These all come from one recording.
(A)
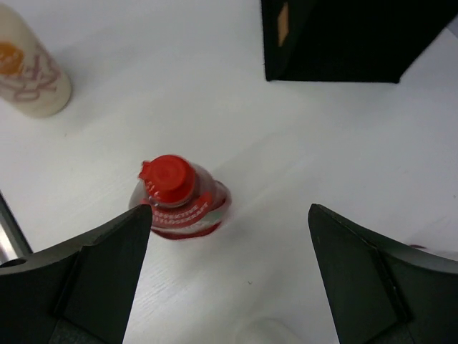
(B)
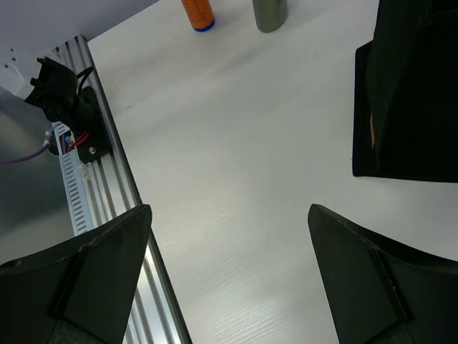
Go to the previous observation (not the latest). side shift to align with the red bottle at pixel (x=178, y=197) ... left 2.9cm
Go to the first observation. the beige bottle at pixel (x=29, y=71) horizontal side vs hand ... left
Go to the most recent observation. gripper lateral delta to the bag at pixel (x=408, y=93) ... right 15.6cm
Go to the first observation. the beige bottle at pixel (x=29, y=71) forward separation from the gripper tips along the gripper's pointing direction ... 19.4cm
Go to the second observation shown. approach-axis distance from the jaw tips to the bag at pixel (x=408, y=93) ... 12.8cm
